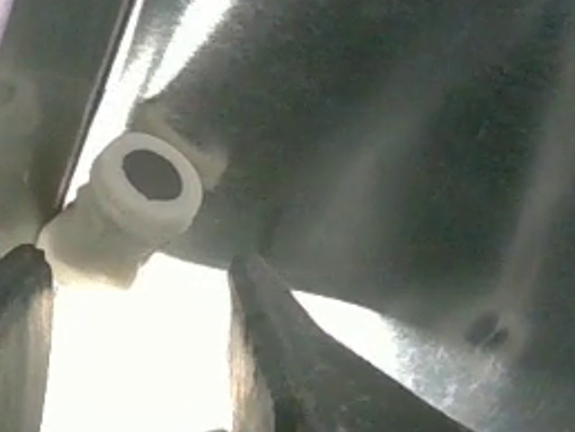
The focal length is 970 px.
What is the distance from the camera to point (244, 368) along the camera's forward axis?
0.374ft

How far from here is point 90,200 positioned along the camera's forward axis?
15.3cm

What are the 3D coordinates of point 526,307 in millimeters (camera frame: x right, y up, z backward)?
(36, -14, -153)

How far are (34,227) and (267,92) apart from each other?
45 millimetres

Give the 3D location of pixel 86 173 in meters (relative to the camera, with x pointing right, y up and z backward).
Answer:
(-0.034, 0.007, -0.160)

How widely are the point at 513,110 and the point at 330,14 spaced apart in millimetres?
30

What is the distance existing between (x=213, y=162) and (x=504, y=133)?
0.04m

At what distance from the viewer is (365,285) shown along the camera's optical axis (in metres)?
0.16

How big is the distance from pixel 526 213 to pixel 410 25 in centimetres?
3.3

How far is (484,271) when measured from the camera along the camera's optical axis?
0.15 meters

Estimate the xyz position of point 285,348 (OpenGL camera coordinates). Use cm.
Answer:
(-0.1, -1.4, -10.3)

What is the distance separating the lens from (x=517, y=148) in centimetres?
14.4

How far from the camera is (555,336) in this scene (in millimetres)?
154

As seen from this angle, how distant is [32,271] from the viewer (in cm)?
12.9

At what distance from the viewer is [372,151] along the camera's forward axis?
149mm

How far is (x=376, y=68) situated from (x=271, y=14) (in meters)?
0.02

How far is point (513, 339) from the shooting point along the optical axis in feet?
0.51

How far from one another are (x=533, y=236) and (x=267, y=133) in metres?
0.04
